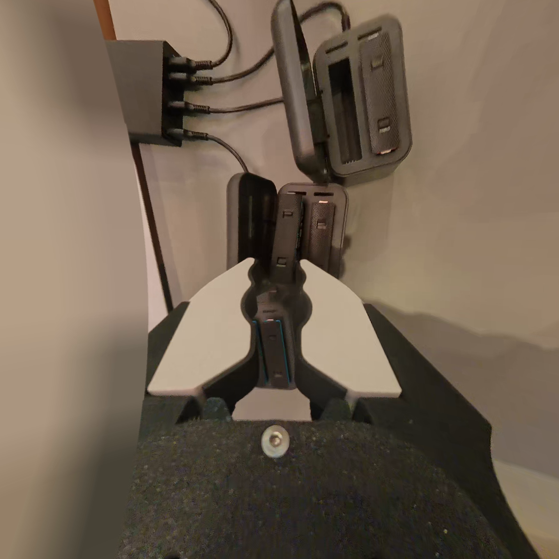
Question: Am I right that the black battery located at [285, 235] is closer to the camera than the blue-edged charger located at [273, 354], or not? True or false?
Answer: True

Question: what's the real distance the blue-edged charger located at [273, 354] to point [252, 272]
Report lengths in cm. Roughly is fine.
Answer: 9cm

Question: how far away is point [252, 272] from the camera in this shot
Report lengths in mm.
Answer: 119mm

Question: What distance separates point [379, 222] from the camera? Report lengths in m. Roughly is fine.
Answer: 0.19m

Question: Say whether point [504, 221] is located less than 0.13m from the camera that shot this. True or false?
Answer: False

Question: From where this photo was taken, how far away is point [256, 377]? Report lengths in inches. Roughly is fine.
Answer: 3in

